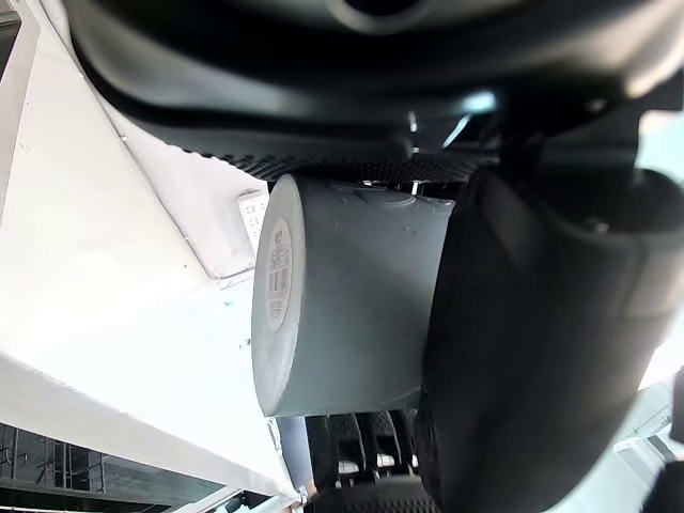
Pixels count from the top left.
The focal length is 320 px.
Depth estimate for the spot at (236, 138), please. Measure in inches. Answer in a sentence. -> The depth of the spot at (236, 138) is 2.3 in.
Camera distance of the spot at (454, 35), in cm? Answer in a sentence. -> In camera coordinates, the spot at (454, 35) has a depth of 4.0 cm.
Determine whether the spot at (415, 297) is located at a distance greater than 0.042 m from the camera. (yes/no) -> Yes
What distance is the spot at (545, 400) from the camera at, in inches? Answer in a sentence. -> From where the picture was taken, the spot at (545, 400) is about 2.1 in away.
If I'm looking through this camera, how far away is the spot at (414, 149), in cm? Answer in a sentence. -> Relative to the camera, the spot at (414, 149) sits at a depth of 5.8 cm.
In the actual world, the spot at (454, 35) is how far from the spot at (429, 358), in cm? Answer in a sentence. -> The estimated distance from the spot at (429, 358) to the spot at (454, 35) is 6.1 cm.
